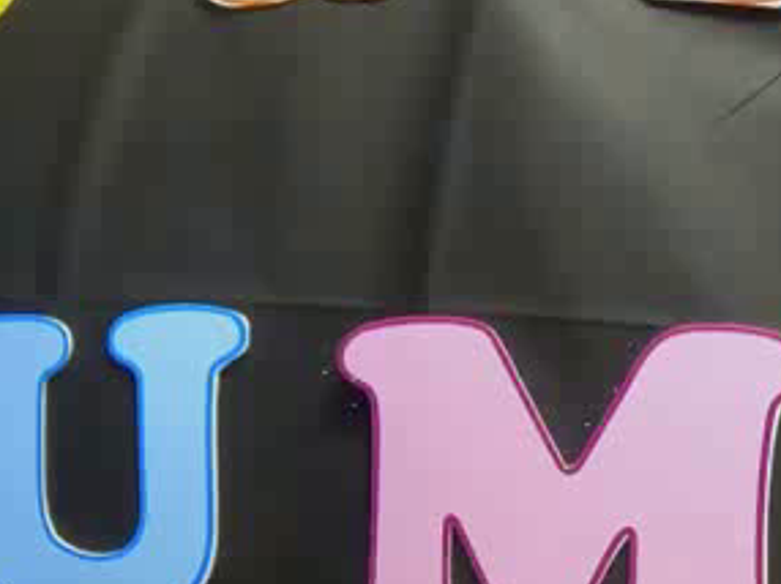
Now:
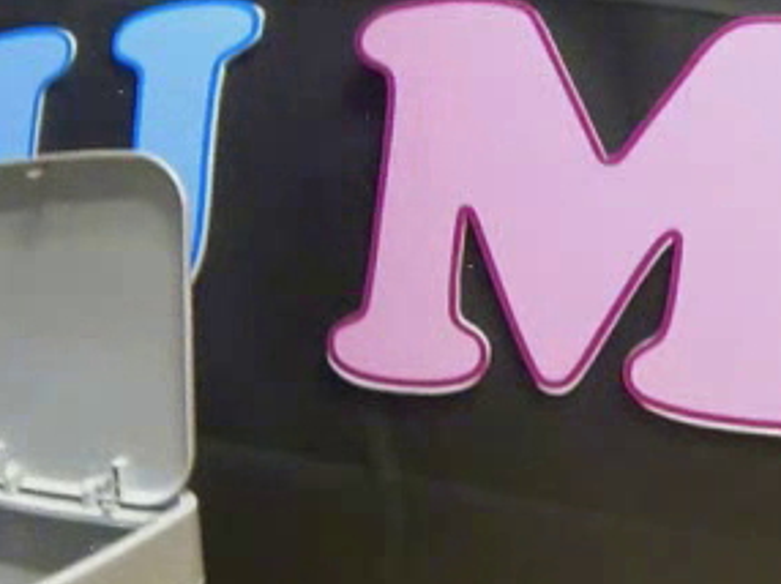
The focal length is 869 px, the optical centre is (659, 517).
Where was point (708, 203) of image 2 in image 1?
[654, 501]
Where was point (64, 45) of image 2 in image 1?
[59, 336]
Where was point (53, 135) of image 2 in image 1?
[60, 432]
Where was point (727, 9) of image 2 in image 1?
[656, 320]
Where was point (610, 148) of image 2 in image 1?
[568, 459]
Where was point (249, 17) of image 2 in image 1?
[236, 327]
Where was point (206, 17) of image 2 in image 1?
[195, 324]
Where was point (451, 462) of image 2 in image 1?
out of view
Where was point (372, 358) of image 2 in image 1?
out of view
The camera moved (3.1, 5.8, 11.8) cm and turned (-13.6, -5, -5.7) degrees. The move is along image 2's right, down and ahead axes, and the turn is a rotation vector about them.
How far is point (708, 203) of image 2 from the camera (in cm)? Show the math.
Match in image 1: (654, 501)
Lens distortion: too large to triangulate
Estimated depth ~ 52.5 cm
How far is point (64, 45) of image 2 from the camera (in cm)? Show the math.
Match in image 1: (59, 336)
Lens distortion: too large to triangulate
Estimated depth ~ 46.8 cm
